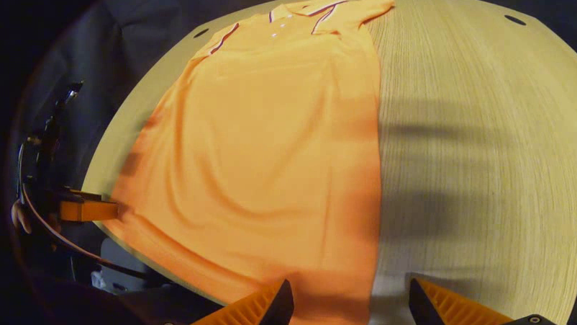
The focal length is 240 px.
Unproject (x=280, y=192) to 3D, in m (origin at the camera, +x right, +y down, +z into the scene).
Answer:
(-0.007, 0.028, 0.188)

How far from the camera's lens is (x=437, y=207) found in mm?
135

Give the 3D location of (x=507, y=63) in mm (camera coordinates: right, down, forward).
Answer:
(257, -161, 165)

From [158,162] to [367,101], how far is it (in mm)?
263

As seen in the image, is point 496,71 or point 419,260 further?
point 496,71

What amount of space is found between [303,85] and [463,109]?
0.166 m

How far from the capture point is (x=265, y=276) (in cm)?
16.1

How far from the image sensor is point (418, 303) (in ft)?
0.311

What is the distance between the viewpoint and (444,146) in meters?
0.154

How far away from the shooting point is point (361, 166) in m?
0.173

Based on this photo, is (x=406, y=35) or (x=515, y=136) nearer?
(x=515, y=136)

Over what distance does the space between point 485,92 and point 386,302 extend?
0.240 meters

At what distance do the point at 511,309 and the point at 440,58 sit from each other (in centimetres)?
29.8

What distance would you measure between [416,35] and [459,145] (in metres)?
0.212

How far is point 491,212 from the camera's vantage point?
4.48 inches

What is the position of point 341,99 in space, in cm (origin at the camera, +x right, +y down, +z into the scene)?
(4.8, -7.1, 21.2)

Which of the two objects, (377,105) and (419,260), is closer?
(419,260)

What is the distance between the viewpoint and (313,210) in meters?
0.171

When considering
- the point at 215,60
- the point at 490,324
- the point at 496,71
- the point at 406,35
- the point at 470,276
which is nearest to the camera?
the point at 490,324

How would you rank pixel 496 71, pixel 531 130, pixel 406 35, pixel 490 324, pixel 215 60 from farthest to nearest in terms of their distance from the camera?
pixel 215 60 > pixel 406 35 > pixel 496 71 > pixel 531 130 > pixel 490 324

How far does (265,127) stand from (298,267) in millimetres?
150

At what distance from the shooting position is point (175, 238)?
0.693 ft

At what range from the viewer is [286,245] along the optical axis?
6.53 inches
